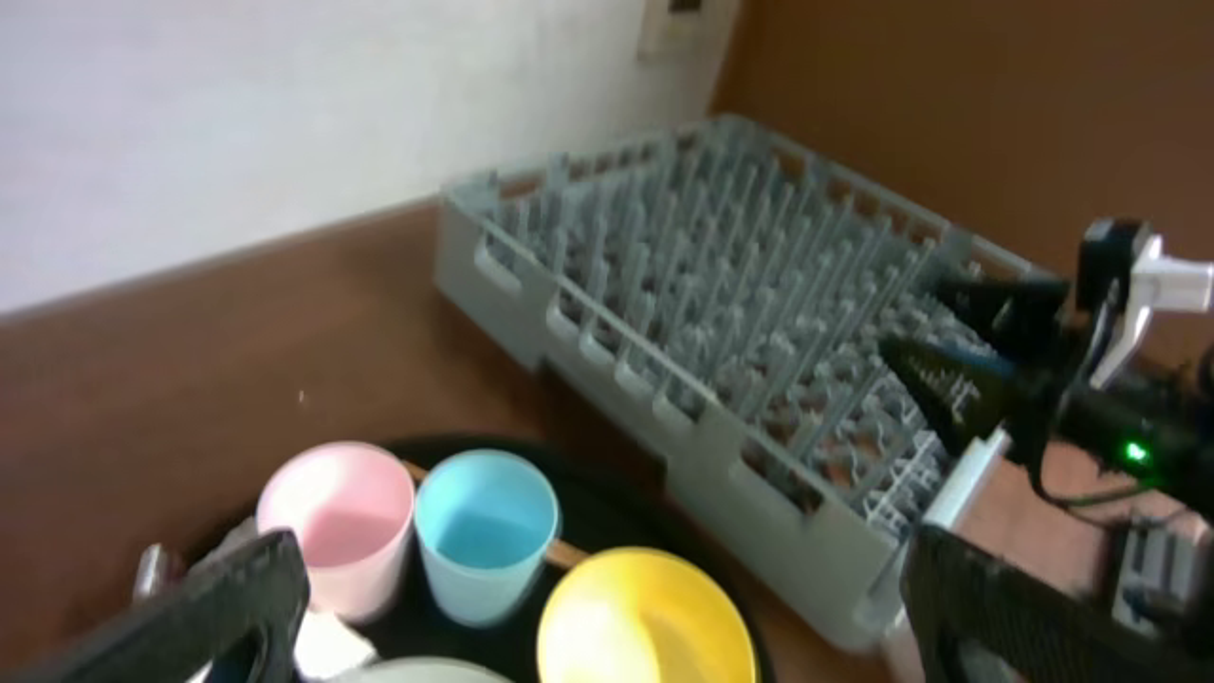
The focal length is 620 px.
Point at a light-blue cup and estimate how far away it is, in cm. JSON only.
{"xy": [486, 532], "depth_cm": 40.5}
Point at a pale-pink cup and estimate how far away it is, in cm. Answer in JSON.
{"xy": [340, 522], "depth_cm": 36.0}
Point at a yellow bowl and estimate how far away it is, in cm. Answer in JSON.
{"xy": [645, 619], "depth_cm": 38.0}
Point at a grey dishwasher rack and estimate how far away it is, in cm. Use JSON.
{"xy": [721, 285], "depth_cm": 67.7}
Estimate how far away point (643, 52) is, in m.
0.94
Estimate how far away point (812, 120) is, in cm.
102.0
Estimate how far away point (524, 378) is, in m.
0.55
